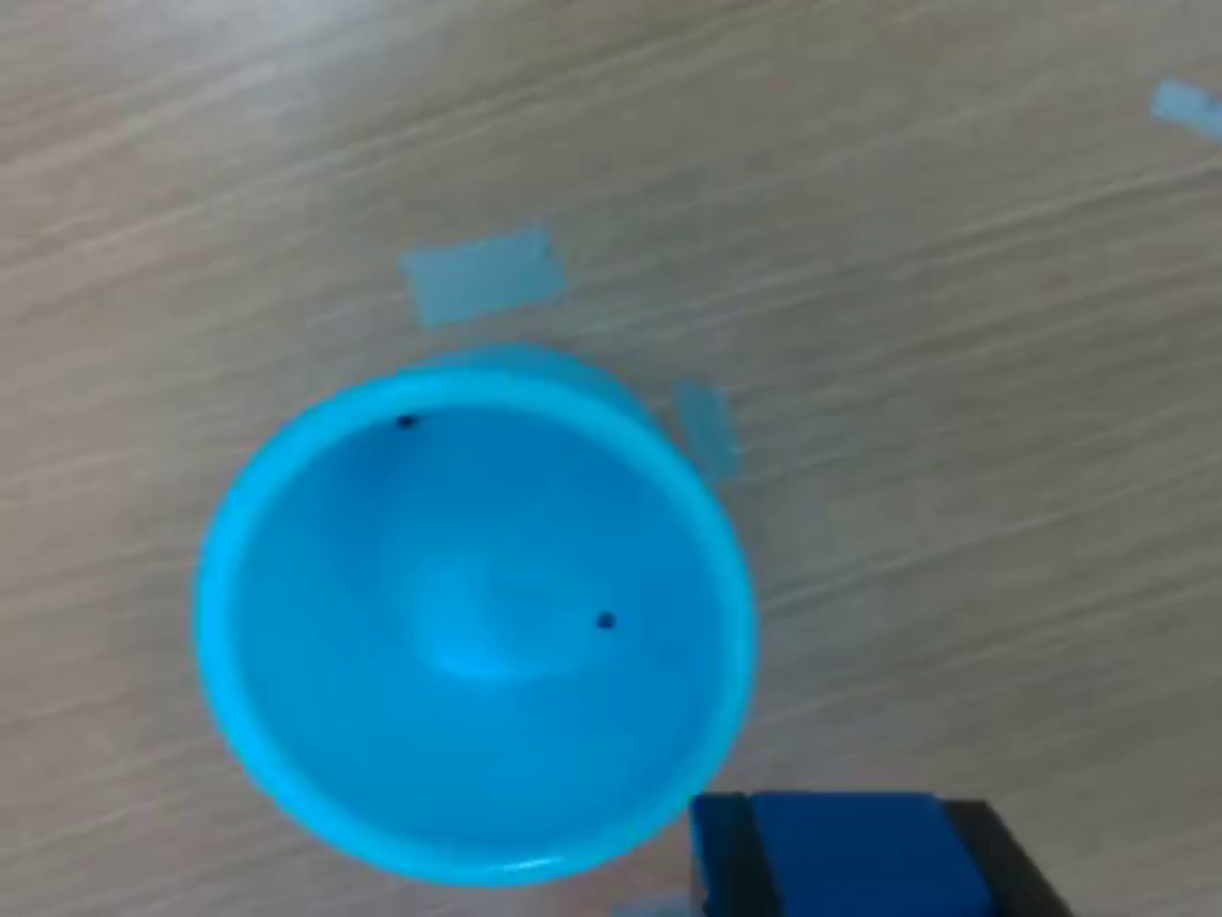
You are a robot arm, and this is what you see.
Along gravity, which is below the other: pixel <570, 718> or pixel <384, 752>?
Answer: pixel <570, 718>
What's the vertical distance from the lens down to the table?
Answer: ~264 millimetres
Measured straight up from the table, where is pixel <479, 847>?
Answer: ~71 millimetres
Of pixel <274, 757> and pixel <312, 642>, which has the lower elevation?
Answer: pixel <312, 642>
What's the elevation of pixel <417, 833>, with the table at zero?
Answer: ~70 millimetres
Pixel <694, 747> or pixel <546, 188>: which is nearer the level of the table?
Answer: pixel <546, 188>
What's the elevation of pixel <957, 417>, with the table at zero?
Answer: ~0 millimetres
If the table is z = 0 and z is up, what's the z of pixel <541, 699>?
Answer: ~16 millimetres
